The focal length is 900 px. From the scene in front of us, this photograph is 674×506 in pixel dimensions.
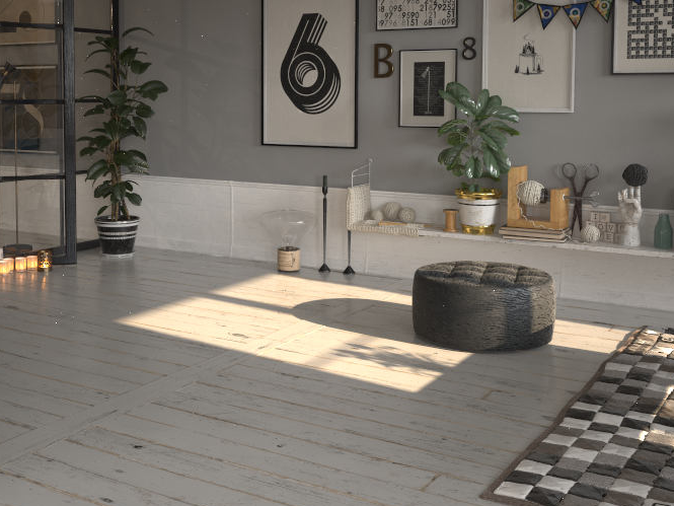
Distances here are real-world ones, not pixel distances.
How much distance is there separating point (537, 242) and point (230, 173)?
253cm

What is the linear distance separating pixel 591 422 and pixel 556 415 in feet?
0.51

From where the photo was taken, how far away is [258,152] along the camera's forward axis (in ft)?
22.3

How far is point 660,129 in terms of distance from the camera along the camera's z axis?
5.41 m

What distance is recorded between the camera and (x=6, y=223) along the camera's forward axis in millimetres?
6412

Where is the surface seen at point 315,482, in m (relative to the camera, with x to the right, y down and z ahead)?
(-0.07, 0.74, 3.05)

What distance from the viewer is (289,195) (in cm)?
672

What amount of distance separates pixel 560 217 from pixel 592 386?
5.58 ft

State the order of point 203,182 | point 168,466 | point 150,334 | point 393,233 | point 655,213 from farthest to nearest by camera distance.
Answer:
point 203,182
point 393,233
point 655,213
point 150,334
point 168,466

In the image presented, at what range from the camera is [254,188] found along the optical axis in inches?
270

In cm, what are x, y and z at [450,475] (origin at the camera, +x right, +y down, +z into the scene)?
(38, 74, 315)

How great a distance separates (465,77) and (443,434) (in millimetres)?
3076

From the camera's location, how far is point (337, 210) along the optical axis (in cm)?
655

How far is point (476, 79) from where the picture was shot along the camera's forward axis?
589 cm

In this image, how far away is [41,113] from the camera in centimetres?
634

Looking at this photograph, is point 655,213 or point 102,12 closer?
point 655,213

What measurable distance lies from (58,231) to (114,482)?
386 cm

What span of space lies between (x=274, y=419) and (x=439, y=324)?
1.29m

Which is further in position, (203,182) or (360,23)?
(203,182)

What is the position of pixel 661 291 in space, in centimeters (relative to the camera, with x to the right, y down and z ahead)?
(193, 22, 556)

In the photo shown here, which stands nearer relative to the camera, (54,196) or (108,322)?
(108,322)

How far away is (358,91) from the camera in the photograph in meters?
6.32

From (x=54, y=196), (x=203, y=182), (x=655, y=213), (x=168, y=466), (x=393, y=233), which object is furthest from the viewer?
(x=203, y=182)
